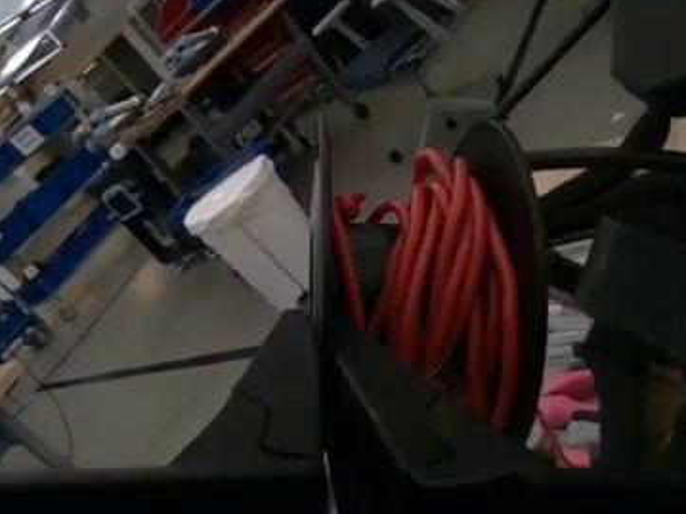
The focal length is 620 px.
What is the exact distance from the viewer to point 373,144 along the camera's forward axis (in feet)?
12.092

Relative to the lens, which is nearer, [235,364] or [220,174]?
[235,364]

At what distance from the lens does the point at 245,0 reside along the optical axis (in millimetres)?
4795

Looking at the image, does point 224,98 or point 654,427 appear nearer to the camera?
point 654,427

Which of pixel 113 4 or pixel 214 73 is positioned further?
pixel 113 4

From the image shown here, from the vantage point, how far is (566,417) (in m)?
0.452

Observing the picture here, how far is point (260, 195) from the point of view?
2.469 meters

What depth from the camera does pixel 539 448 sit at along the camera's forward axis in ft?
1.471

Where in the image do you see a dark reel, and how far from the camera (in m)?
(526, 251), 0.125 m

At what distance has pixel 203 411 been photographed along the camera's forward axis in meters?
2.606

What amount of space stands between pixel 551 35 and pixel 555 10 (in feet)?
0.993

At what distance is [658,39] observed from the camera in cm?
18.4

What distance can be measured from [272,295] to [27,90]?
4282 millimetres

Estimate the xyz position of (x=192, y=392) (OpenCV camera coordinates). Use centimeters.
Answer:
(-69.6, 62.1, 279.6)

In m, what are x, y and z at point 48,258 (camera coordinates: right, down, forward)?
(-2.504, 0.019, 5.021)

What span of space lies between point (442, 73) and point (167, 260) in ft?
7.001

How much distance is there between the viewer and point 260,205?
2.485m

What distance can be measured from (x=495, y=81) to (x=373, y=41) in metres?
0.645
